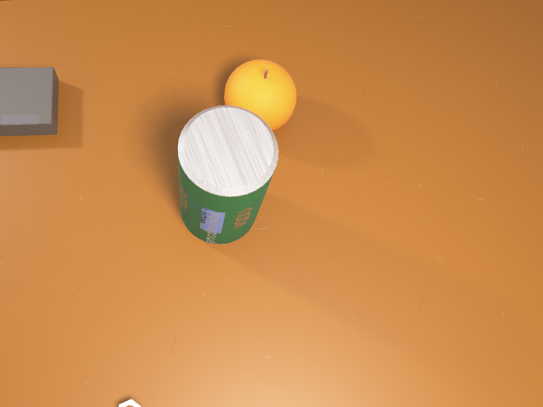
Is the surface at (241, 205) further back in the scene than the surface at (170, 147)? No.
How far away from the viewer does the can located at (224, 171) sit? 12.7 in.
Looking at this photo, is the surface at (421, 22) farther from the camera than the surface at (125, 308)? Yes.
More than 30 in between the camera and the surface at (227, 89)? No.
please estimate depth for the surface at (132, 216) 16.9 in.
At what distance from the camera does the surface at (435, 356) appear? 16.8 in.
